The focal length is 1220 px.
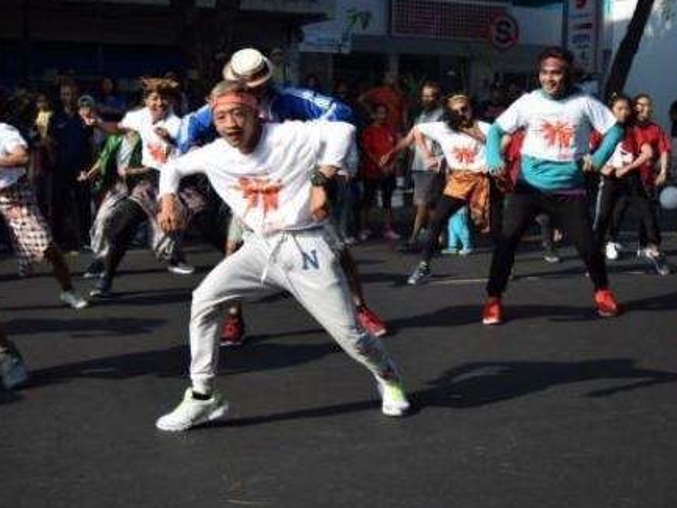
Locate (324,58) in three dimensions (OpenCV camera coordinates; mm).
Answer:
(-306, -4212, 26360)

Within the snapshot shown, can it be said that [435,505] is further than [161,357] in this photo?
No

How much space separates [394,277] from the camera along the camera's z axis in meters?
10.9

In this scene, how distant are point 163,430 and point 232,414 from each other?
432 mm

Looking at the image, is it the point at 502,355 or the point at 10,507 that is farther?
the point at 502,355

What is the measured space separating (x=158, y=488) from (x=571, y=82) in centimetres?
508

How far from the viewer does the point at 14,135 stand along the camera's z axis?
8698 millimetres

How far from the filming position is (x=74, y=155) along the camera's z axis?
1293cm

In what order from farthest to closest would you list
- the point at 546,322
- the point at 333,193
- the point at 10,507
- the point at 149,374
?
the point at 546,322, the point at 149,374, the point at 333,193, the point at 10,507

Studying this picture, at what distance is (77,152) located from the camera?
12924 millimetres

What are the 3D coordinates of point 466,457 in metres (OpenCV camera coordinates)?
(0.53, 0.85, 5.11)

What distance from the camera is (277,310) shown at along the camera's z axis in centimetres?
898

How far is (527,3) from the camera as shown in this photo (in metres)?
30.5

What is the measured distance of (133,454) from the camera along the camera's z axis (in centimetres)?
513

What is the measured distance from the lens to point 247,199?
5.61 meters

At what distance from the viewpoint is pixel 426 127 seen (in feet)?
38.4

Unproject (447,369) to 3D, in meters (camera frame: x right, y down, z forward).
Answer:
(0.61, 0.65, 6.91)

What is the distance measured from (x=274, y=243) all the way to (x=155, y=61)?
1733 cm

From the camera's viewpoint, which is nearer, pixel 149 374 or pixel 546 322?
pixel 149 374

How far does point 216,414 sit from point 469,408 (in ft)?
4.11

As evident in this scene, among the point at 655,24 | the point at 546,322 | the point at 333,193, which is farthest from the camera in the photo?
the point at 655,24

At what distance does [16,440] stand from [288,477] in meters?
1.33

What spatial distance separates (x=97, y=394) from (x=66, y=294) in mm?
2986
